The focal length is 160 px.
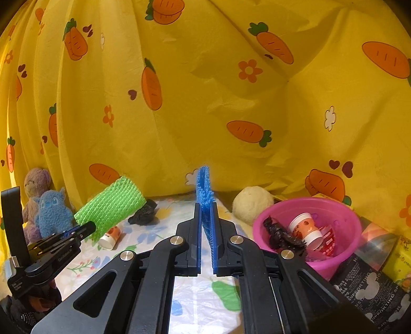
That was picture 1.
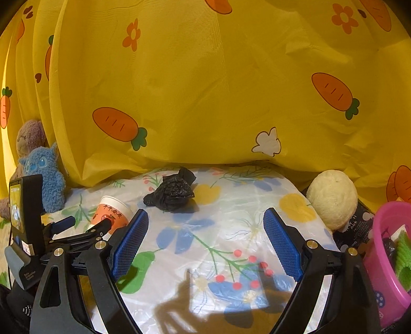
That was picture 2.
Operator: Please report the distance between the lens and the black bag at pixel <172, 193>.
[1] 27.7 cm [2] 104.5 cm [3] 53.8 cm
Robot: 1
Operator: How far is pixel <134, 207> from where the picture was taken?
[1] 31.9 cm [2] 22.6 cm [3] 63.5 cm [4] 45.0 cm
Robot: 1
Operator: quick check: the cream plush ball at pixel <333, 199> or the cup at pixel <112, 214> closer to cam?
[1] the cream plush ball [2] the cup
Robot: 2
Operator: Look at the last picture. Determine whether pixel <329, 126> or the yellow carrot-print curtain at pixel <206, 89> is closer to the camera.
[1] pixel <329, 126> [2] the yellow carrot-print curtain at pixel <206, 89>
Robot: 2
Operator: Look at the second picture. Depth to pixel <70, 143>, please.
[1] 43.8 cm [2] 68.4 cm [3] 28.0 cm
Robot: 3
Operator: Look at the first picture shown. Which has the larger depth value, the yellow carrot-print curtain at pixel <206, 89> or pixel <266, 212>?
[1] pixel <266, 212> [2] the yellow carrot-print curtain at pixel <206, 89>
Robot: 2
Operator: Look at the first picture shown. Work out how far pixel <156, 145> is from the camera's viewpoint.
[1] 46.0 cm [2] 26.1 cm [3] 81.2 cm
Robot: 1
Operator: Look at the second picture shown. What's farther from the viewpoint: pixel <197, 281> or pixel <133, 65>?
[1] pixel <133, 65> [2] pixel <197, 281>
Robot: 1
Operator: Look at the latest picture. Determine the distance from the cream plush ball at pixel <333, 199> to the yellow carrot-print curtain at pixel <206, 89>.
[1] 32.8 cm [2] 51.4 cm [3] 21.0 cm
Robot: 1
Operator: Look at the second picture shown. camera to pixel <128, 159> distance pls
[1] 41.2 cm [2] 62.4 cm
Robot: 1
